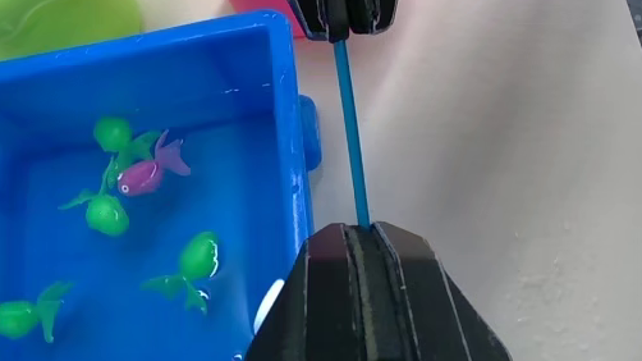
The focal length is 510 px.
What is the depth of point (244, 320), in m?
0.236
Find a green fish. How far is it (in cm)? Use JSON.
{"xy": [198, 256], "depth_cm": 23.7}
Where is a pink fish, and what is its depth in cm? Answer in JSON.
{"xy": [142, 177], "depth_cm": 25.1}
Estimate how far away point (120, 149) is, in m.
0.257
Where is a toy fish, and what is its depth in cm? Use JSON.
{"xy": [14, 318], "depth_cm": 23.1}
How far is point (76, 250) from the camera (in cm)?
26.1
